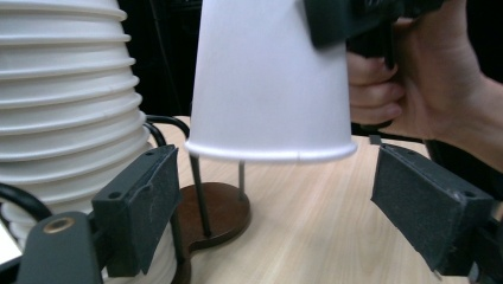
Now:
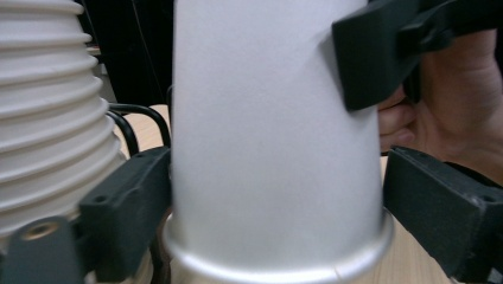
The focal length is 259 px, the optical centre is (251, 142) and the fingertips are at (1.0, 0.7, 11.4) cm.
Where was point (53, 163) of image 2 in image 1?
[104, 164]
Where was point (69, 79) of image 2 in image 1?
[119, 96]
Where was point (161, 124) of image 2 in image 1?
[186, 131]
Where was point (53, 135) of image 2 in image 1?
[105, 141]
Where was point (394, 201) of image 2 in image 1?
[383, 198]
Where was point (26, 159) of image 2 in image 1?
[84, 160]
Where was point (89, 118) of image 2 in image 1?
[131, 128]
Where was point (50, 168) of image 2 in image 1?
[101, 168]
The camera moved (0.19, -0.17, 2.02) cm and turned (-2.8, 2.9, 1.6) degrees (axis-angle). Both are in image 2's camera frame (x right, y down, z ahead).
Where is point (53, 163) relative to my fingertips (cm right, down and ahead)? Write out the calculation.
Same point in image 1: (104, 164)
Lens distortion: small
Without the rotation = (104, 164) rotated by (2.8, -2.9, -1.6) degrees = (87, 156)
Shift in x = 87 - 53 = 34 px
Pixels from centre = 87 - 251 = -164 px
Depth = (focal length × move right - pixels from centre × move ahead) / shift = (259 × 0.19 - (-164) × 2.02) / 34 = (49.21 - (-331.28)) / 34 = 380.49 / 34 = 11.2 cm
Right of the camera = (x - centre x) × depth / focal length = (53 - 251) × 11.2 / 259 = -8.6 cm
Down from the camera = (y - centre y) × depth / focal length = (163 - 142) × 11.2 / 259 = 0.9 cm
Offset = (right, down, depth) - fingertips = (-8.6, 0.9, 11.2) - (1.0, 0.7, 11.4) = (-9.6, 0.2, -0.2) cm
If I closed now, would that point be between the fingertips? no
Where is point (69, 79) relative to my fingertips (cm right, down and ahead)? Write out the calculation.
Same point in image 1: (119, 96)
Lens distortion: small
Without the rotation = (119, 96) rotated by (2.8, -2.9, -1.6) degrees = (99, 85)
Shift in x = 99 - 69 = 30 px
Pixels from centre = 99 - 251 = -152 px
Depth = (focal length × move right - pixels from centre × move ahead) / shift = (259 × 0.19 - (-152) × 2.02) / 30 = (49.21 - (-307.04)) / 30 = 356.25 / 30 = 11.9 cm
Right of the camera = (x - centre x) × depth / focal length = (69 - 251) × 11.9 / 259 = -8.4 cm
Down from the camera = (y - centre y) × depth / focal length = (79 - 142) × 11.9 / 259 = -2.9 cm
Offset = (right, down, depth) - fingertips = (-8.4, -2.9, 11.9) - (1.0, 0.7, 11.4) = (-9.4, -3.6, 0.5) cm
If I closed now, would that point be between the fingertips? no
